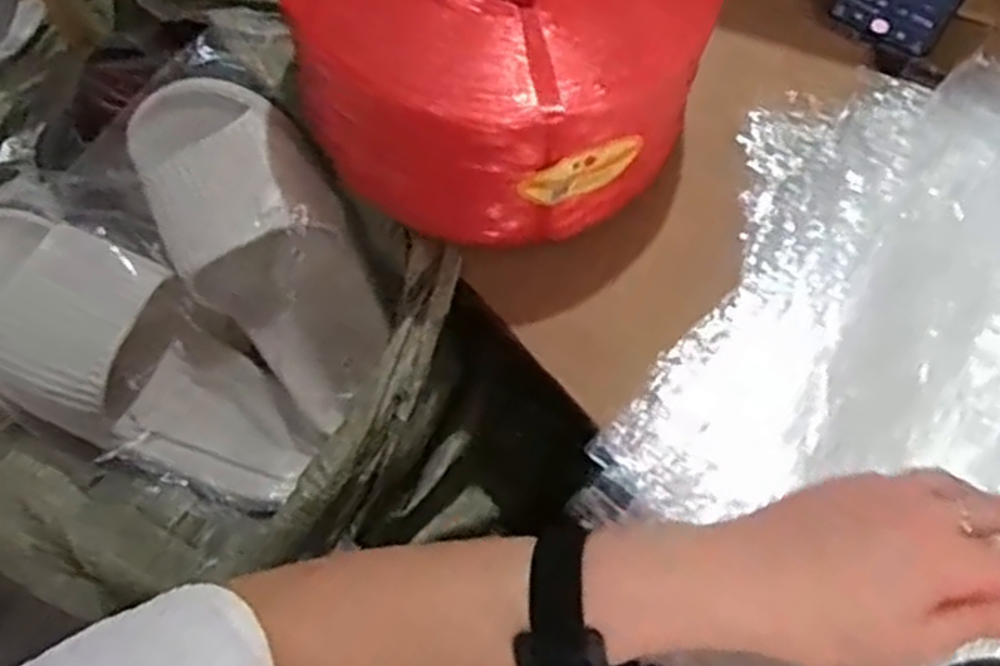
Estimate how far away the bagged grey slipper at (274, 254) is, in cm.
58.7
